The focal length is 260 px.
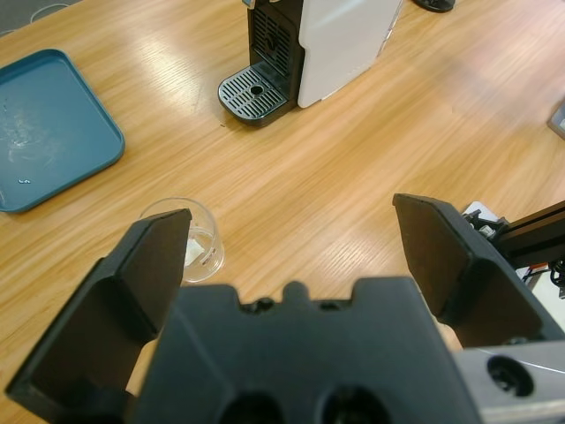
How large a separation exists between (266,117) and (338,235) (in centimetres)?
19.4

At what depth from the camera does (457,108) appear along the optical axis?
444mm

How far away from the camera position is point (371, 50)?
403mm

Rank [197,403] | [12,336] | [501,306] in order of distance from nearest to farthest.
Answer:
[197,403]
[501,306]
[12,336]

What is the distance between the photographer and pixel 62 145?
339mm

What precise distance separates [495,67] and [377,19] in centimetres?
31.5

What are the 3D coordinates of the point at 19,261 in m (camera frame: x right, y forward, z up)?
(-0.304, 0.289, -0.037)

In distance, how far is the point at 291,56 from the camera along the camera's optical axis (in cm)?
31.7

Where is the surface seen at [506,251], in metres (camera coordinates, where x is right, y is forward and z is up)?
(0.250, 0.299, -0.026)

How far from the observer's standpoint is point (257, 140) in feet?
1.24

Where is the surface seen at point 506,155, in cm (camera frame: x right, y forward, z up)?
(35.4, 42.1, 12.0)

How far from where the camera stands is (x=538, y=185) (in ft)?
1.34

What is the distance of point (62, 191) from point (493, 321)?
425 millimetres

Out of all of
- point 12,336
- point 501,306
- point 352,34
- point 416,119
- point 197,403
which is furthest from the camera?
point 416,119

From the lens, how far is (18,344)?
0.26 metres

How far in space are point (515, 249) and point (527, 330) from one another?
0.999ft

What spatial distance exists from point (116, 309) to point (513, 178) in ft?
1.74

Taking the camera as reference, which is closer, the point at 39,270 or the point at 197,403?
the point at 197,403

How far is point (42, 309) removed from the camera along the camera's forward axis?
0.28 m

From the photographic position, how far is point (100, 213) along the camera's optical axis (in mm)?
318

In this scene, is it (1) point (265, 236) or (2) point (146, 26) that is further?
(2) point (146, 26)

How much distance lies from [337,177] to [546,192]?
1.112 feet

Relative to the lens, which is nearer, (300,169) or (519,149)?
(300,169)
